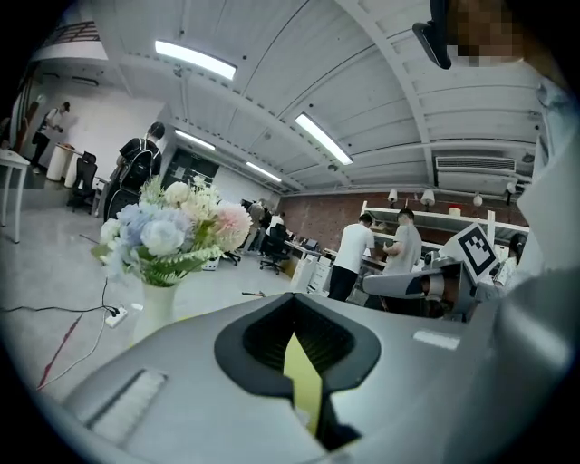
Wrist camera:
> Tell me the depth offset from the surface at (242,292) to the surface at (274,238).
A: 3.2m
B: 1.7m
B
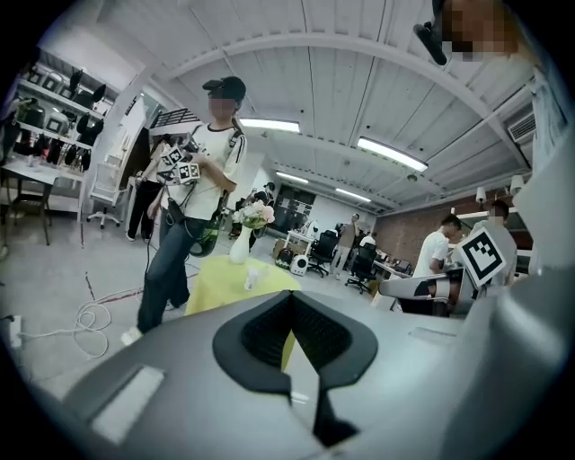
> Tell me the depth offset from the surface at (218,162) to the surface at (256,145).
A: 1.7m
B: 3.1m
C: 0.9m
B
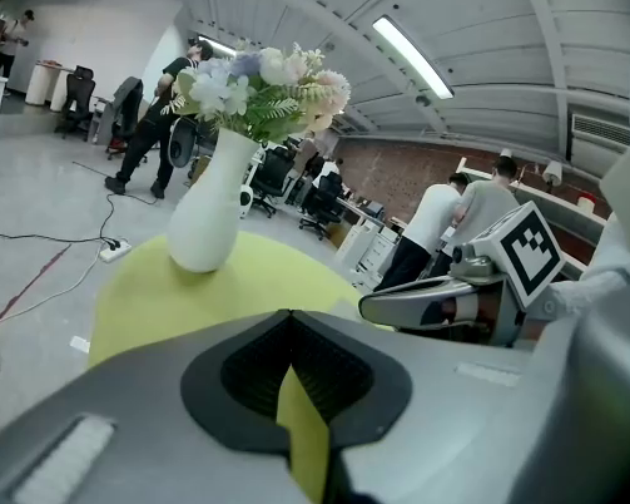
> Tell me the depth offset from the surface at (249,127) to the surface at (403,263).
A: 1.6m
B: 0.8m
A
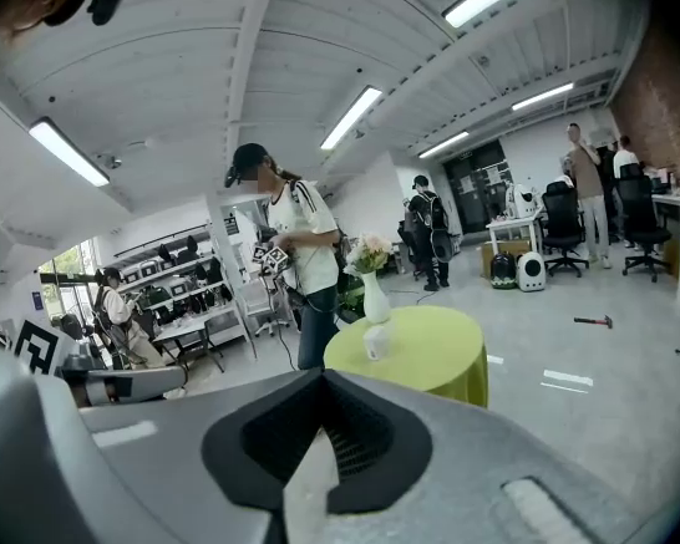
> Tell me the depth offset from the surface at (485,303) to the surface at (374,228).
A: 2.8m
B: 5.9m
A
